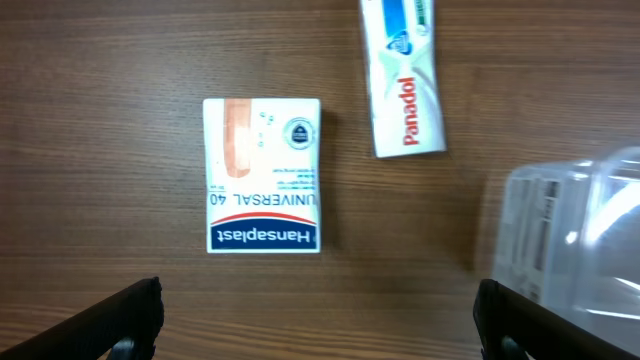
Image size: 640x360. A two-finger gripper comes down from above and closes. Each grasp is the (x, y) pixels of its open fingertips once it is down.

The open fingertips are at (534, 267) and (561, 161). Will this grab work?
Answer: No

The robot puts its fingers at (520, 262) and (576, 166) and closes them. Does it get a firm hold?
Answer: No

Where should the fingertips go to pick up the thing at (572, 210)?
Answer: [[490, 251], [593, 215]]

